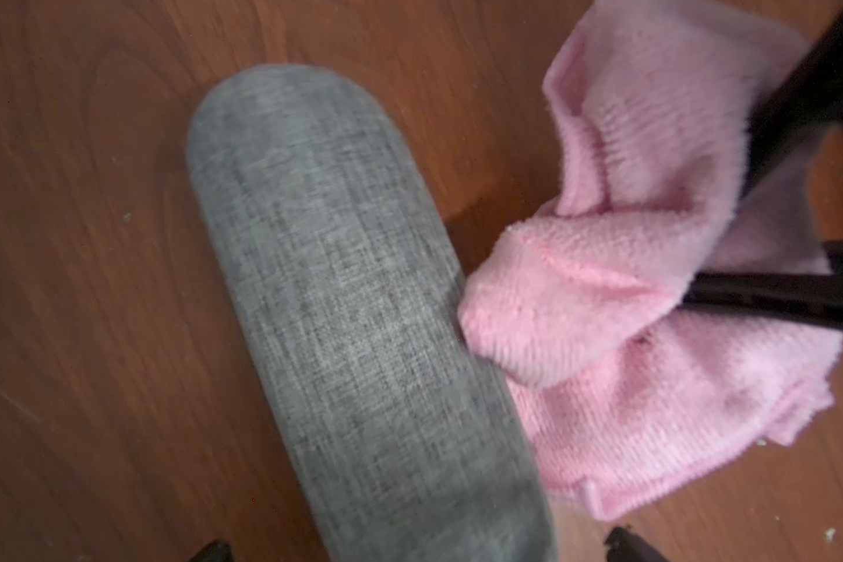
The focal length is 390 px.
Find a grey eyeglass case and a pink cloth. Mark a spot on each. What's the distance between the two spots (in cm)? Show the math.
Grey eyeglass case: pixel (360, 330), depth ≈ 9.4 cm
Pink cloth: pixel (633, 342), depth ≈ 10.5 cm
Gap in the image plane ≈ 7.1 cm
Depth gap = 10.5 − 9.4 = 1.1 cm
Distance = √(gap in the image plane² + depth gap²) = √(7.1² + 1.1²) = 7.2 cm
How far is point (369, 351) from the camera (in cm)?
9.4
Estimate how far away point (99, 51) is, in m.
0.118
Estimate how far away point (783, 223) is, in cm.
9.5
